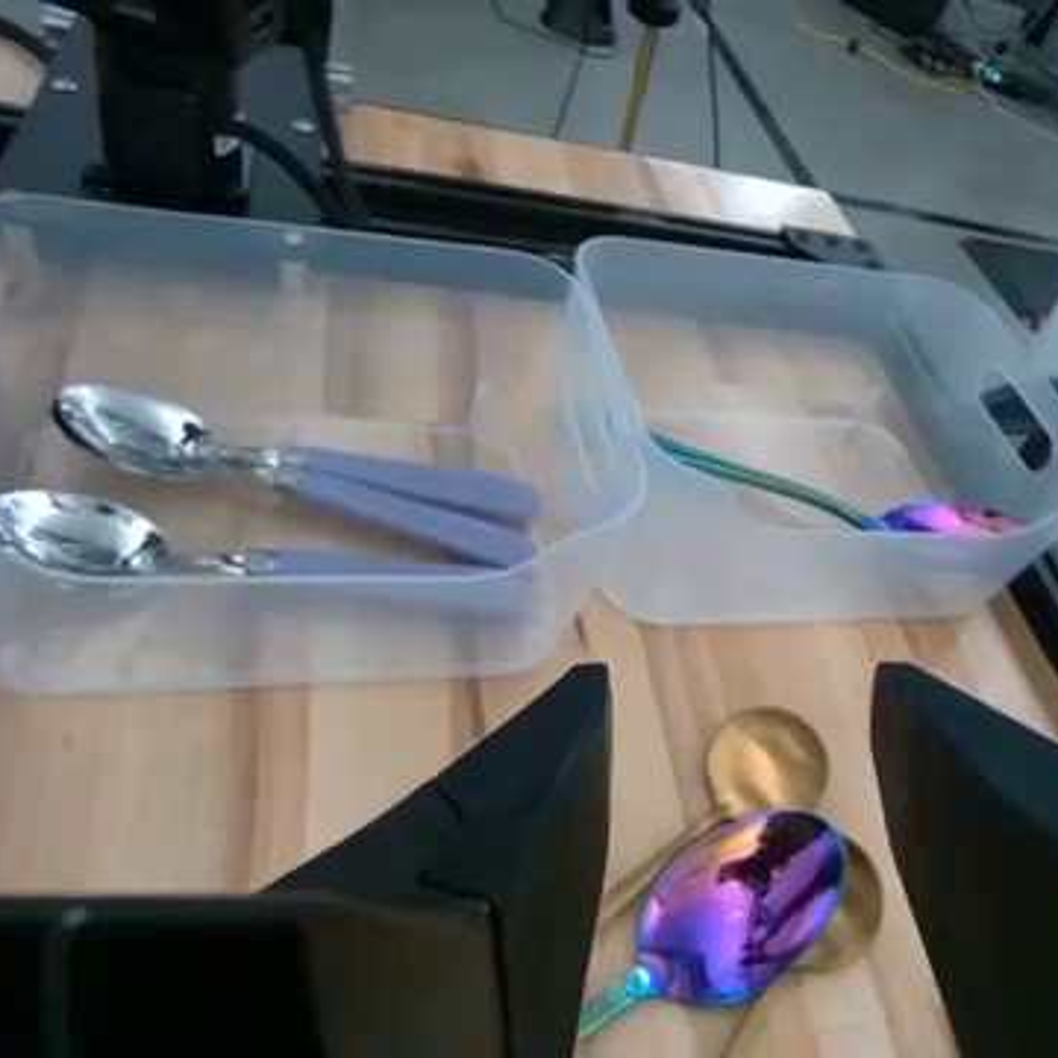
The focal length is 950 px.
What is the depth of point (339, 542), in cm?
33.4
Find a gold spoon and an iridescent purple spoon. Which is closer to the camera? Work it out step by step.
Gold spoon: pixel (765, 756), depth ≈ 31.0 cm
Iridescent purple spoon: pixel (742, 900), depth ≈ 26.1 cm
Depths: 26.1 < 31.0
Closer: iridescent purple spoon
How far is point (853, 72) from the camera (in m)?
3.576
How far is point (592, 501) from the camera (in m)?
0.342
